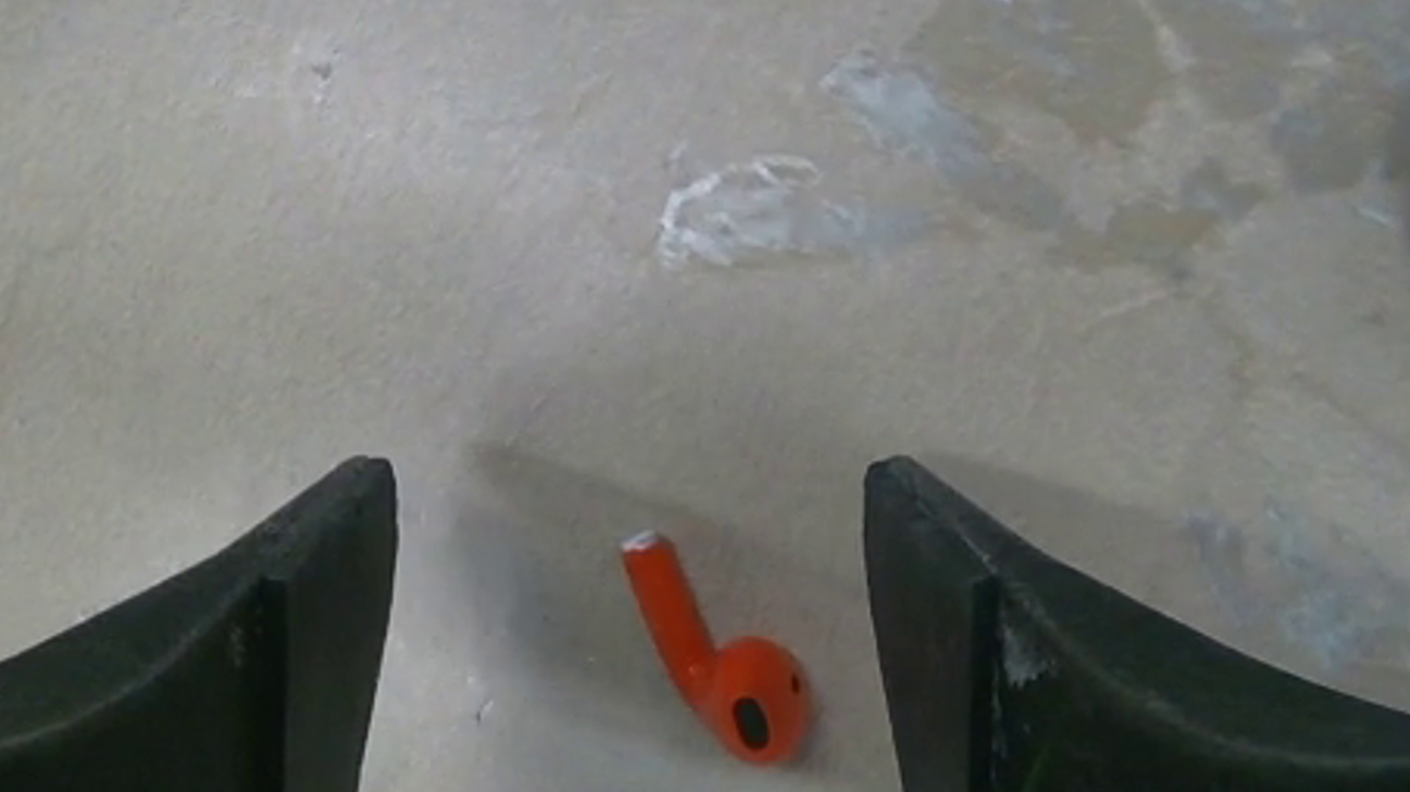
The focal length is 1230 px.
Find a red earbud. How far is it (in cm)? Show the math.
Position in the image: (747, 687)
Edge pixels: (624, 544), (799, 747)
Apparent span = √((799 - 624)² + (747 - 544)²) = 268 px
True span ≈ 3.3 cm
Distance = focal length × true span / apparent span = 1230 × 3.3 / 268 = 15.1 cm
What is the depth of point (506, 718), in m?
0.168
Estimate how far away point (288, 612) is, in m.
0.103
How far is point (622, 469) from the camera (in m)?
0.162
